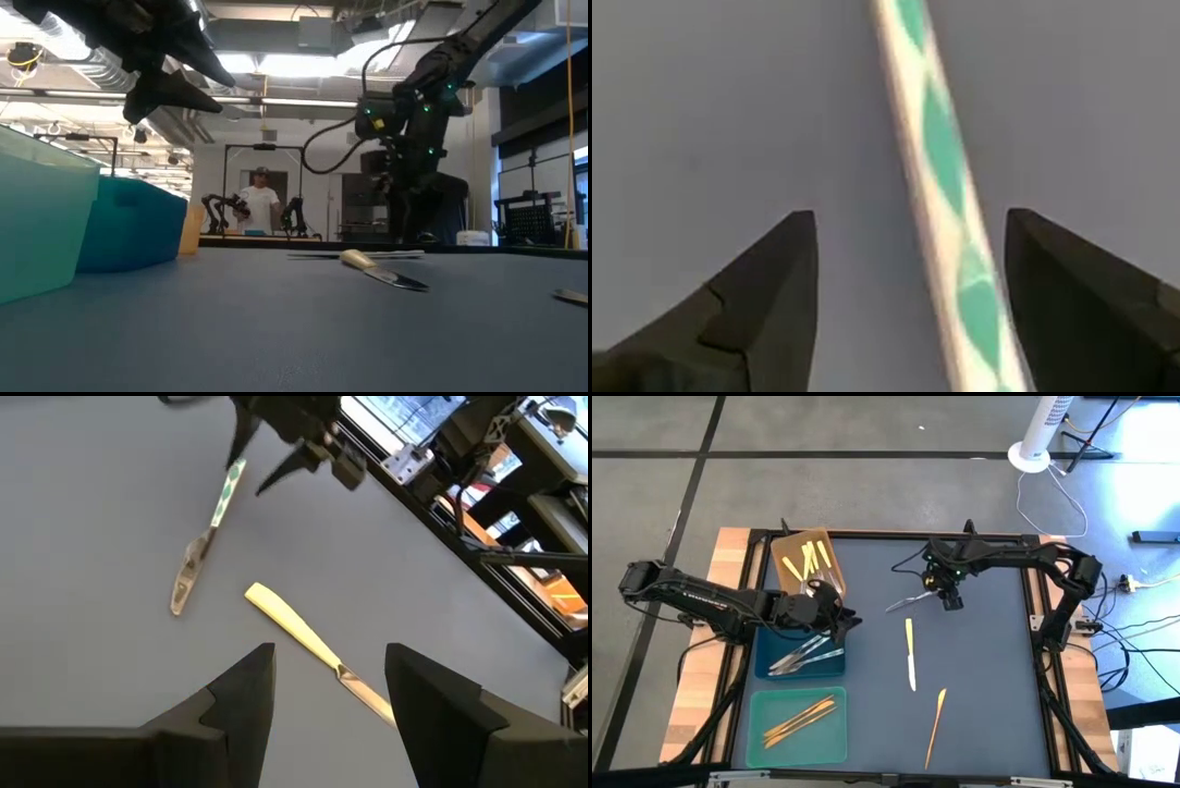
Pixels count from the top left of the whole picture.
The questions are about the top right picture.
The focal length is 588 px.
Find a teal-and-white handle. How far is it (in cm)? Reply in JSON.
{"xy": [936, 150], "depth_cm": 12.4}
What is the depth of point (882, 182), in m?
0.133
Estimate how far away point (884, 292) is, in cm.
13.7
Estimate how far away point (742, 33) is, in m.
0.126
